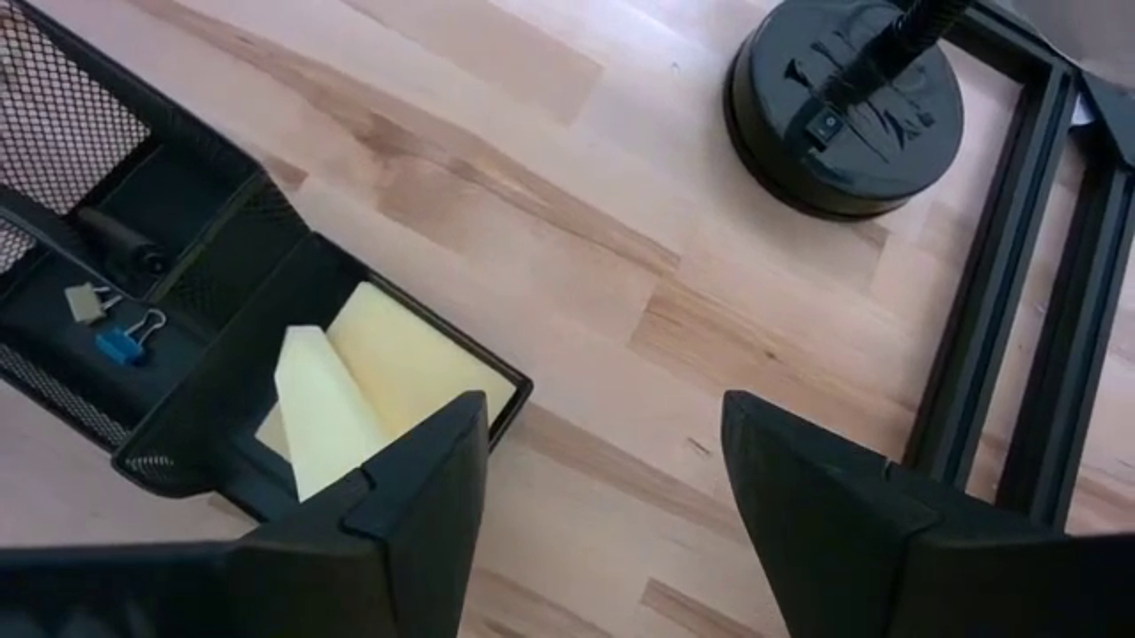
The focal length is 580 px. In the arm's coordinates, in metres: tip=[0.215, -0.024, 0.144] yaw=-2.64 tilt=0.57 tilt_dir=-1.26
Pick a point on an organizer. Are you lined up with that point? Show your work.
Organizer: at (109, 151)
Spot straight below the gripper: (544, 426)
Gap right in the picture ≈ -0.199 m
Gap up in the picture ≈ 0.121 m
Picture right, in the arm's axes = (cos(yaw), sin(yaw)) = (cos(-2.64), sin(-2.64)) = (-0.877, -0.481)
Picture up, in the arm's axes = (-sin(yaw), cos(yaw)) = (0.481, -0.877)
Move = gap right × picture right + gap up × picture up = -0.199 × (-0.877, -0.481) + 0.121 × (0.481, -0.877) = (0.233, -0.010) m
New position = tip + move = (0.215, -0.024) + (0.233, -0.010) = (0.448, -0.034) m
Distance to move = √(0.233² + (-0.010)²) = 0.233 m
Lined up (within 0.02 m)? 0.233 ≥ 0.02, so no
